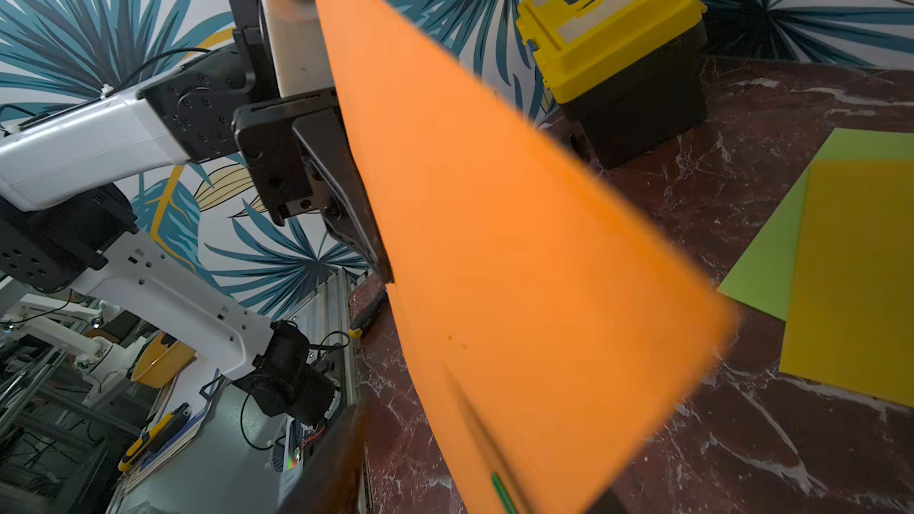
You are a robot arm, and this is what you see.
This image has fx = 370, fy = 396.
Q1. how far forward must the claw go to be level with the lime green document located at (759,281)
(in centimetres)
A1. About 21 cm along the axis.

Q2. The lime green document located at (759,281) is on the left or the right of the end effector?
A2. Looks like right.

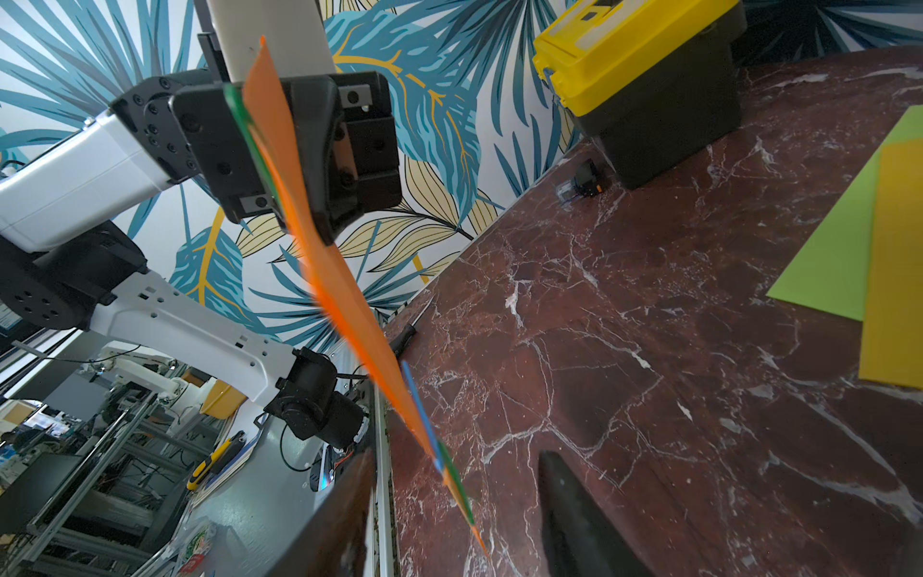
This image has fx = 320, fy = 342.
Q3. how far forward must the claw go to be level with the lime green document
(in centimetres)
A3. About 16 cm along the axis.

Q4. The lime green document is on the left or the right of the end effector?
A4. Looks like right.

